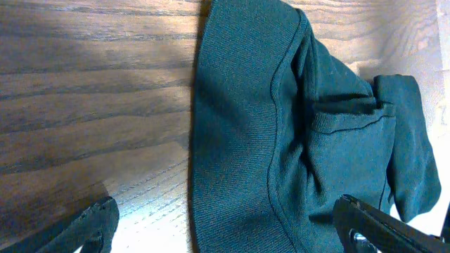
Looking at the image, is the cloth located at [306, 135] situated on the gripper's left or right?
Right.
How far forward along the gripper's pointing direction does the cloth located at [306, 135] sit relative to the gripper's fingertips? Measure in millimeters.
Around 78 millimeters.
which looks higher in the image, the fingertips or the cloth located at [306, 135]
The cloth located at [306, 135].
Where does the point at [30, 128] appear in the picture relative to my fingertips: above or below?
Above.
